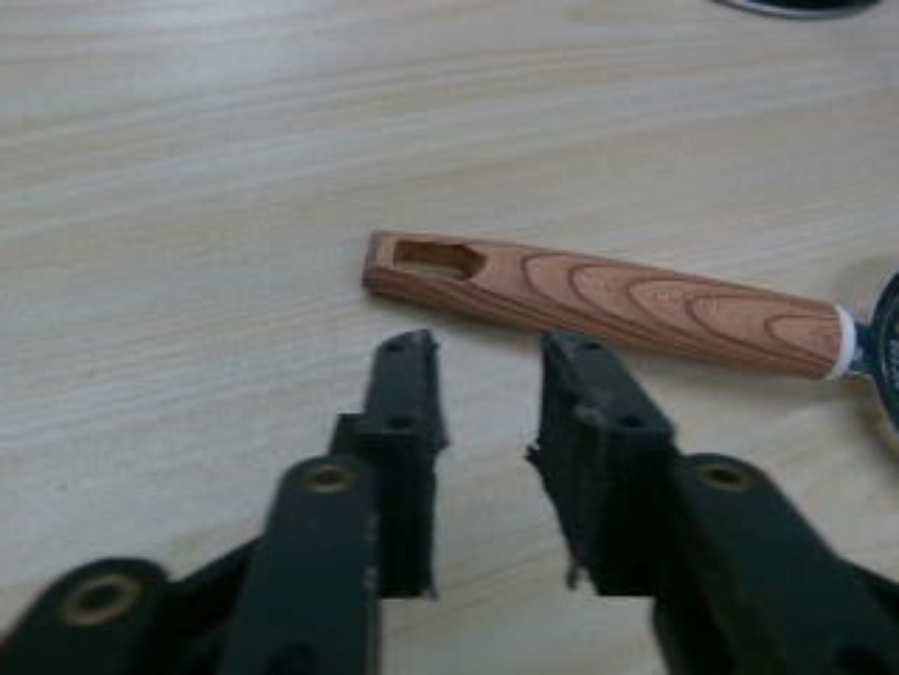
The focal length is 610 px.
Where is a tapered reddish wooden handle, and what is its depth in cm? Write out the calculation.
Pixel: (540, 288)
Endpoints: (366, 256), (852, 346)
Size in pixels = √((852 − 366)² + (346 − 256)²) = 494 px
True size ≈ 14.5 cm
Depth = focal length × true size ÷ size in pixels = 610 × 14.5 ÷ 494 = 17.9 cm
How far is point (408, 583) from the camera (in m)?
0.08
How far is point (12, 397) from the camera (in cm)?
15.0
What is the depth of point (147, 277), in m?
0.17
